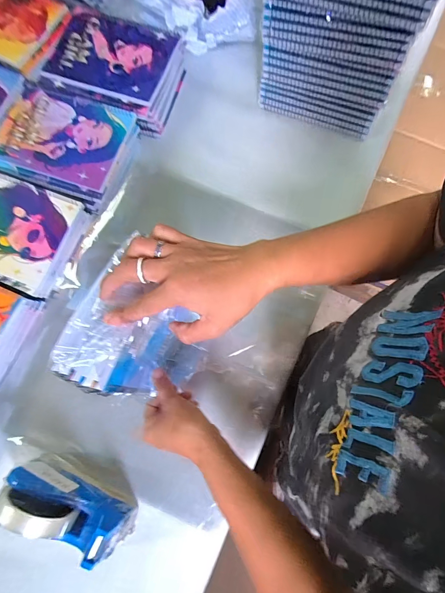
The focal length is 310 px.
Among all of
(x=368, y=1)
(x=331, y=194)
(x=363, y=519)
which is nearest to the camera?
(x=363, y=519)

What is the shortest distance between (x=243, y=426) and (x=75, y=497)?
23.7 centimetres

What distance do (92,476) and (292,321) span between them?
37.8 centimetres

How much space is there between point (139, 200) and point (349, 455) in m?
0.513

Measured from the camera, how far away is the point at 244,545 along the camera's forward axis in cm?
25.8

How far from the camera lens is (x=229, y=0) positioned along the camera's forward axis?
0.592 m

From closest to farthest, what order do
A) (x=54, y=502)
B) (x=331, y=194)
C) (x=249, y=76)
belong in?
(x=54, y=502), (x=331, y=194), (x=249, y=76)

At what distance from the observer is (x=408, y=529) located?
14.5 centimetres

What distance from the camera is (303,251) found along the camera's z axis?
282 mm

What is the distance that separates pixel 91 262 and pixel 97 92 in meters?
0.278

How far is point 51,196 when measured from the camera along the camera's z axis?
0.514 meters

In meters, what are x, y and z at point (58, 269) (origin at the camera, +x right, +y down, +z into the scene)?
(-0.247, -0.030, 0.495)

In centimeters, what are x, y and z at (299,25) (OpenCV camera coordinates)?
(10.6, -34.8, 47.4)

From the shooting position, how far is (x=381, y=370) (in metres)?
0.219

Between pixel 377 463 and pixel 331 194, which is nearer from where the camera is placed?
pixel 377 463

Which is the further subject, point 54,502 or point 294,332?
point 294,332

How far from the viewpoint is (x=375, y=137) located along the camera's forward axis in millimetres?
566

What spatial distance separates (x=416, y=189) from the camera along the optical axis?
0.945 m

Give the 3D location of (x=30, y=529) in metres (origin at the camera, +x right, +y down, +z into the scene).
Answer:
(-0.210, 0.260, 0.309)

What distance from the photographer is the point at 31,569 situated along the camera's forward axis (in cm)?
38.0

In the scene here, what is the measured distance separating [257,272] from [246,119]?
1.433ft

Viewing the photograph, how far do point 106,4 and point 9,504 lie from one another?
0.853m
